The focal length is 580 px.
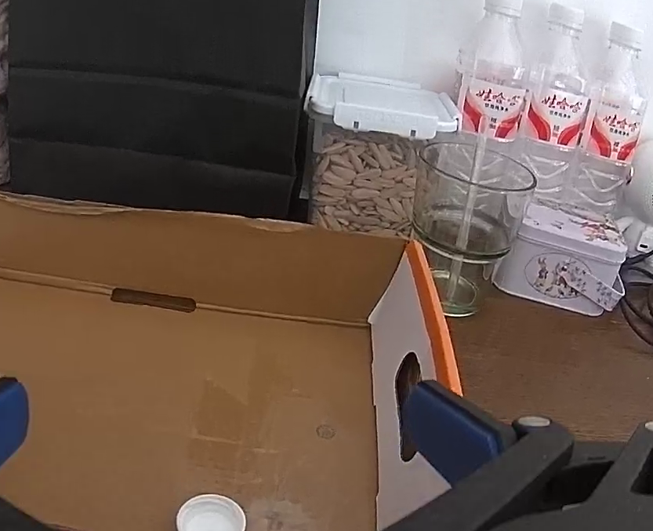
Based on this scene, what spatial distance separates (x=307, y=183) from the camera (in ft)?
1.545

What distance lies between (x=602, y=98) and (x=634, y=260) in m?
0.158

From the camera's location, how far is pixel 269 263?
1.215 ft

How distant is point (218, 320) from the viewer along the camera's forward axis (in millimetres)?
377

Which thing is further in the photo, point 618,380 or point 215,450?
point 618,380

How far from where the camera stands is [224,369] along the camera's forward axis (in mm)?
340

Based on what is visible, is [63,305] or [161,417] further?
[63,305]

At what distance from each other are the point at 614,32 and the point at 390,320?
1.131 feet

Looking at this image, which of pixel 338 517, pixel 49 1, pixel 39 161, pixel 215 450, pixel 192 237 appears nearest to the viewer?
pixel 338 517

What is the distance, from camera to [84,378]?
1.020ft

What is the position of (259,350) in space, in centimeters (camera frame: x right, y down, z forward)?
(-4.1, 5.3, 36.0)

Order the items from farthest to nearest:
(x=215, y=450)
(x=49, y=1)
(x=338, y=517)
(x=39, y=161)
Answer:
(x=39, y=161) > (x=49, y=1) > (x=215, y=450) > (x=338, y=517)

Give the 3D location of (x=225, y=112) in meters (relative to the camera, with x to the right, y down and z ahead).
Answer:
(-0.075, -0.116, 0.429)

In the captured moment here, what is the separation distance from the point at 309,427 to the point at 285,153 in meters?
0.216

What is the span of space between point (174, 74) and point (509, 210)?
0.873 feet

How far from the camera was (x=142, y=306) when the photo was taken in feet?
1.238

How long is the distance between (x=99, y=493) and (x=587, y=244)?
384mm

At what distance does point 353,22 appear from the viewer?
496 mm

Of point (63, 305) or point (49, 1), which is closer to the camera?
point (63, 305)

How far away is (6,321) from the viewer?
337mm

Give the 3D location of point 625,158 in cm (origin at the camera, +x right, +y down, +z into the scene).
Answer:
(28.1, -9.3, 48.3)

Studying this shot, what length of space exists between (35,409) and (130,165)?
239 millimetres

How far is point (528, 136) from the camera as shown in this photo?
483mm
